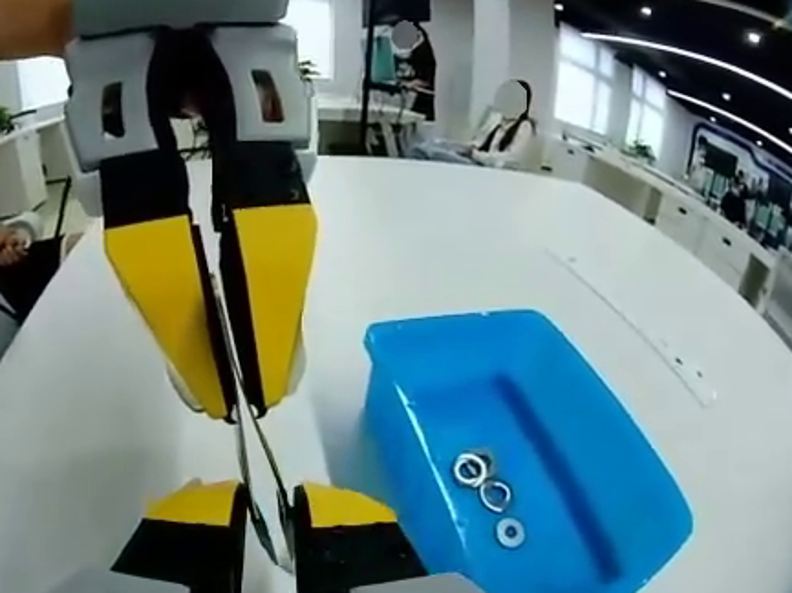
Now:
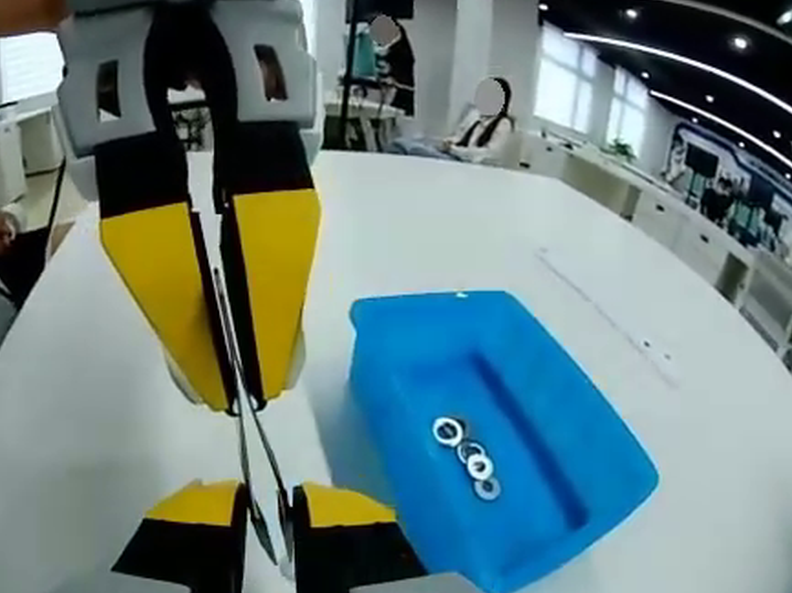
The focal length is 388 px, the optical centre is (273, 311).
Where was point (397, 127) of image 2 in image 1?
[418, 132]
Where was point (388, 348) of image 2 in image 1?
[407, 375]
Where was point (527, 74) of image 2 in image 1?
[546, 75]
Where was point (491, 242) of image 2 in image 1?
[516, 251]
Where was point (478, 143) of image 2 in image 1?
[499, 147]
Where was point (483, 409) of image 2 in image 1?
[510, 443]
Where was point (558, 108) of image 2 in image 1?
[578, 110]
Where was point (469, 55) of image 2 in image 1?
[488, 58]
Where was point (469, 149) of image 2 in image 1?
[490, 153]
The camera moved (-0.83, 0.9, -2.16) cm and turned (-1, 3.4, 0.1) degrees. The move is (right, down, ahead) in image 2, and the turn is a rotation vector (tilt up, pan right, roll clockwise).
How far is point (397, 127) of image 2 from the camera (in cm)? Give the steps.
In image 1: (418, 132)
Lens distortion: too large to triangulate
Depth ≈ 227.9 cm
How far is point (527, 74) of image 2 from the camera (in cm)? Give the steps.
In image 1: (546, 75)
Lens distortion: too large to triangulate
Depth ≈ 304.5 cm
